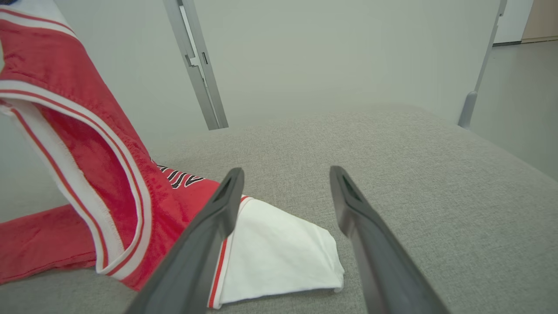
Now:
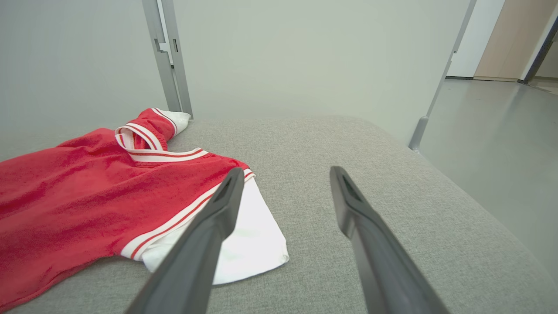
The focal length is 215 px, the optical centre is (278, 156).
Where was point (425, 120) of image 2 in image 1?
[474, 95]
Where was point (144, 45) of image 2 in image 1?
[176, 63]
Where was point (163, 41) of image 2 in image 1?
[193, 56]
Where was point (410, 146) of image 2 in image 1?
[461, 125]
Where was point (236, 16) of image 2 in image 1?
[258, 19]
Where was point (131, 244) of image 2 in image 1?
hidden
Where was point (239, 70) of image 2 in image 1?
[267, 72]
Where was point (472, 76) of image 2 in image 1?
[520, 39]
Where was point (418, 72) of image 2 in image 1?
[461, 43]
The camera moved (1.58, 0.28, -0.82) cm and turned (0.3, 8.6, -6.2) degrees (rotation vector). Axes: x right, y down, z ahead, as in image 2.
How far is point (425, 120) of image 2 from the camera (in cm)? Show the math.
In image 1: (474, 95)
Lens distortion: too large to triangulate
Estimated depth ≈ 91.3 cm
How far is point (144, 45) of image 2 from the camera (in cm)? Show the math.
In image 1: (176, 63)
Lens distortion: small
Corrected for the turn = (176, 63) rotated by (-0.3, -8.6, 6.2) degrees = (145, 43)
Disparity in y = 43 − 45 = -2 px, too small to triangulate
Estimated depth ≈ 63.1 cm
